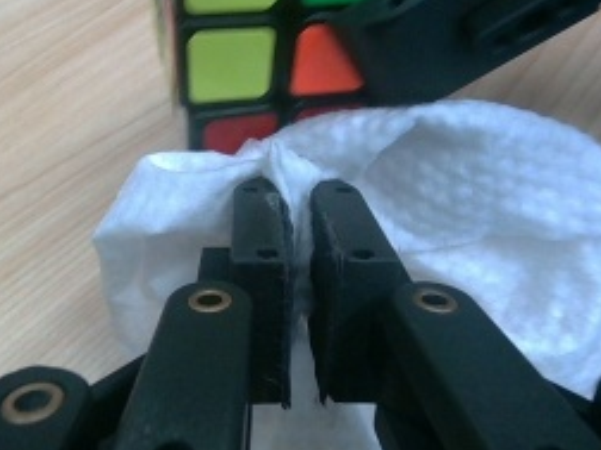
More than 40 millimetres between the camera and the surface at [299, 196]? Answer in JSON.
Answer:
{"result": true}
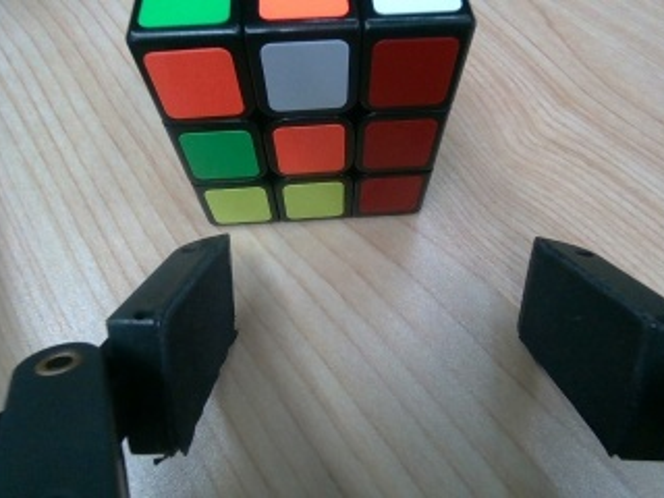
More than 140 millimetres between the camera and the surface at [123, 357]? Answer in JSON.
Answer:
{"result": false}
